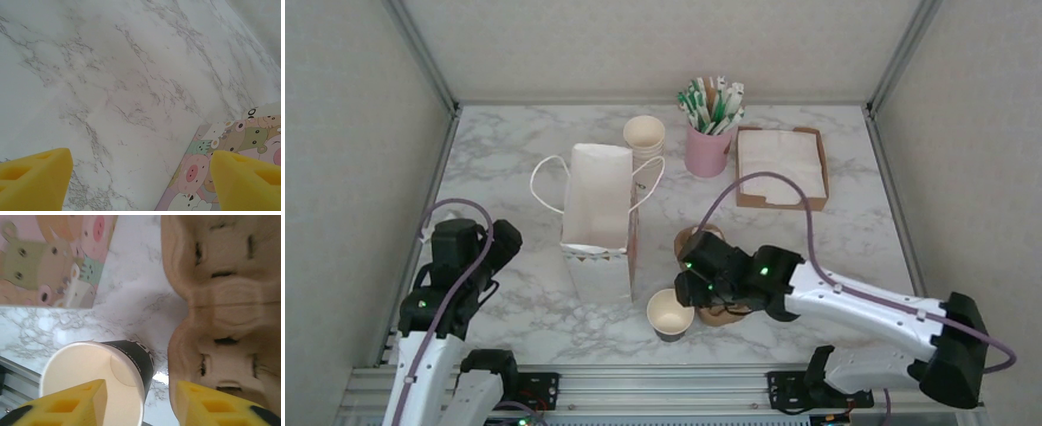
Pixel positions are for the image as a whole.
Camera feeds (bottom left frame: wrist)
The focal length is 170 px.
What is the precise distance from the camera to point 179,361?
137mm

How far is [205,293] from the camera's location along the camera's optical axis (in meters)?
0.136

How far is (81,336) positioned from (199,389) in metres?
0.210

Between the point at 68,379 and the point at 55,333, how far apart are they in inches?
5.24

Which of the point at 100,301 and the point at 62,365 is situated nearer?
the point at 62,365

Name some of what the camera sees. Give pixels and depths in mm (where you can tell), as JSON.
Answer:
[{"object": "cup", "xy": [88, 369]}, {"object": "tray", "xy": [224, 303], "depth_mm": 129}]

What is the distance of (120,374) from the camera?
0.728 ft

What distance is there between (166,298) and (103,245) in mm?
107

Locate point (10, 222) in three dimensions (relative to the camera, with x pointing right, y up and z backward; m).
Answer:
(-0.088, 0.067, -0.116)

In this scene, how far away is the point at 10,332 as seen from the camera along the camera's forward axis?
0.294 m

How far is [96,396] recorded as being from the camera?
0.079 metres

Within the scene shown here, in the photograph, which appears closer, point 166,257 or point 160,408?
point 166,257

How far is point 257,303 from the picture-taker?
0.124 meters

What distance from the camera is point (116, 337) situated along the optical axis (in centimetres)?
23.9

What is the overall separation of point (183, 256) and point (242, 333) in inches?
3.30

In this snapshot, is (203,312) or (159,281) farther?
(159,281)

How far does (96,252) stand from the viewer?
0.214m

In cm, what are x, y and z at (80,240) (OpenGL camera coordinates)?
(-6.3, 8.6, -18.1)
